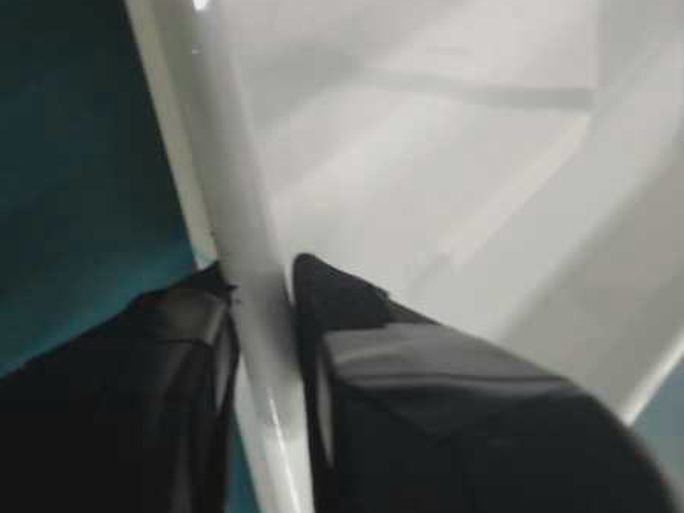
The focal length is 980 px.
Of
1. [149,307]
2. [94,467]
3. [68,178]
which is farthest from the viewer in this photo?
[68,178]

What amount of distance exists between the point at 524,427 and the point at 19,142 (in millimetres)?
88

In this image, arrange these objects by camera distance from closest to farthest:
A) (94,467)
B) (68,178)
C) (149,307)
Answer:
1. (94,467)
2. (149,307)
3. (68,178)

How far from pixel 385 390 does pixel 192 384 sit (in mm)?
21

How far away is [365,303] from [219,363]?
2.1cm

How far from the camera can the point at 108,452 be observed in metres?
0.086

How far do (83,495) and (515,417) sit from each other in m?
0.041

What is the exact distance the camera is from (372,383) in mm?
102

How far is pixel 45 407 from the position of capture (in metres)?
0.092

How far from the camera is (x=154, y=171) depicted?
0.165 m

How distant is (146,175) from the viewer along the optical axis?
0.163m

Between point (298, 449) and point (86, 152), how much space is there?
0.189 feet

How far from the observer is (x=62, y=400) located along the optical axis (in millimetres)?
93

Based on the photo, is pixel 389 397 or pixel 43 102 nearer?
pixel 389 397

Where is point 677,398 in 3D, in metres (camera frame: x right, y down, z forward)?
(0.137, 0.058, 0.410)

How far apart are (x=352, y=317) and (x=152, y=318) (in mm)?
26

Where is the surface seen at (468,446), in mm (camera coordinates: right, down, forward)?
(11, 17, 89)

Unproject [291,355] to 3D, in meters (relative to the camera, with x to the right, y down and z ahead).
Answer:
(-0.008, 0.015, 0.147)

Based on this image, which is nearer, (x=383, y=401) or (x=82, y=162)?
(x=383, y=401)

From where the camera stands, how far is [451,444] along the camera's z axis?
0.090 meters

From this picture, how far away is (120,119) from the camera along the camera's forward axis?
15.6 cm

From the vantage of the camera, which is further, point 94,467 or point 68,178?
point 68,178

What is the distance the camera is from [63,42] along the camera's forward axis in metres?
0.143
